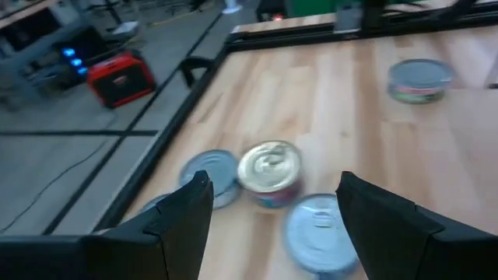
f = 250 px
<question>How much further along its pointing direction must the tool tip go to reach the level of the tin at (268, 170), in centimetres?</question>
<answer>19.6</answer>
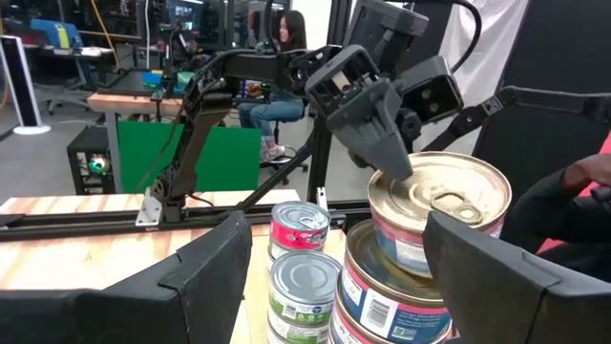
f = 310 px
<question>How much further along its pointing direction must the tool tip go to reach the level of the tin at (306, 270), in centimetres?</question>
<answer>20.6</answer>
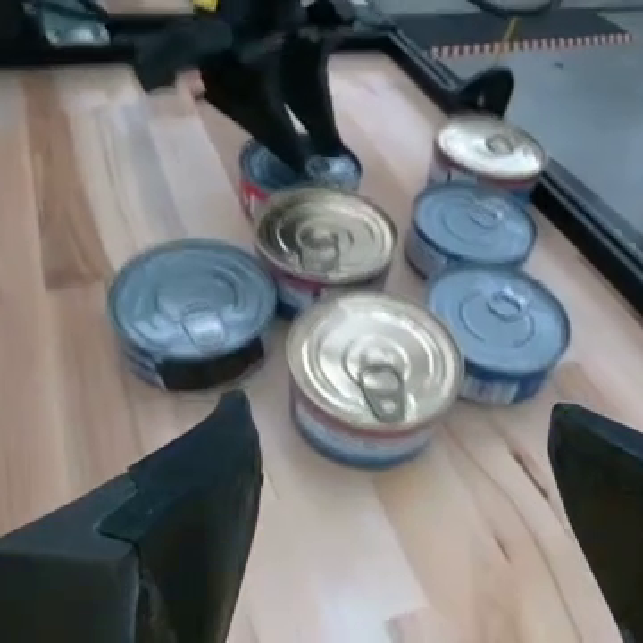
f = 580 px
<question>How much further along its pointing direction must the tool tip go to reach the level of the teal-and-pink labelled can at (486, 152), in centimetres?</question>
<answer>35.5</answer>
